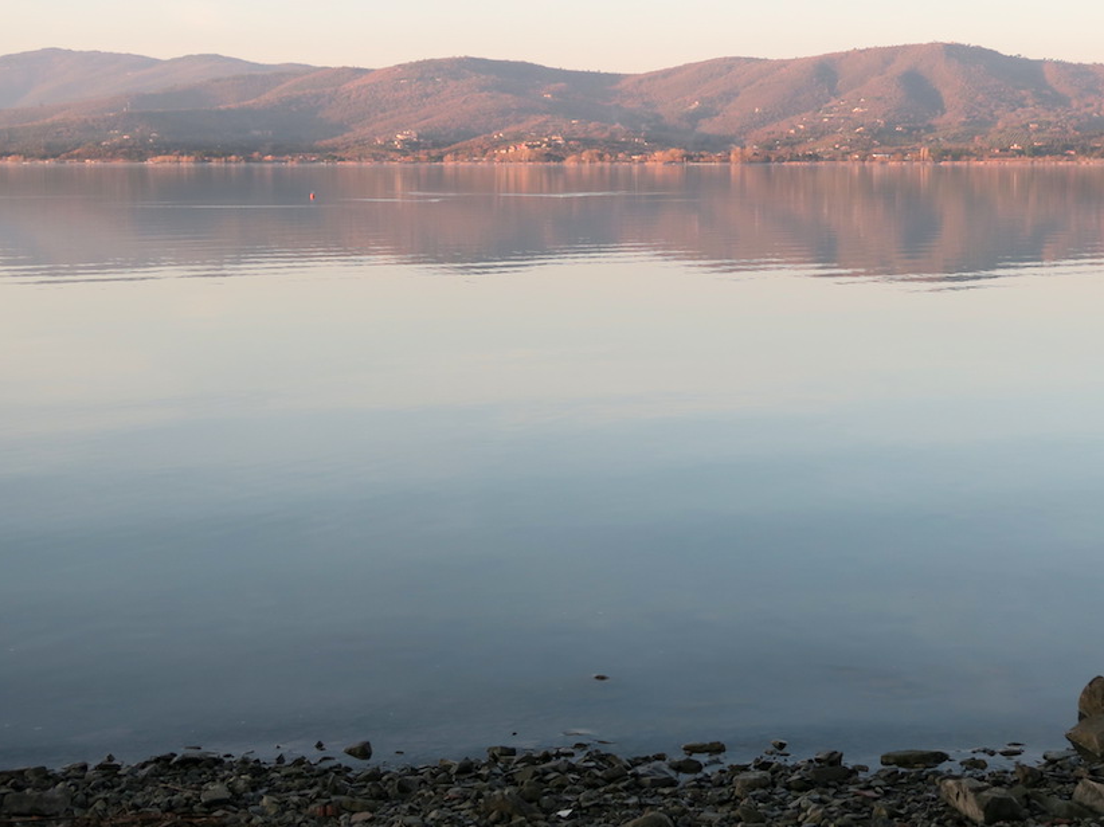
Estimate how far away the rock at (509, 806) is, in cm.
835.2
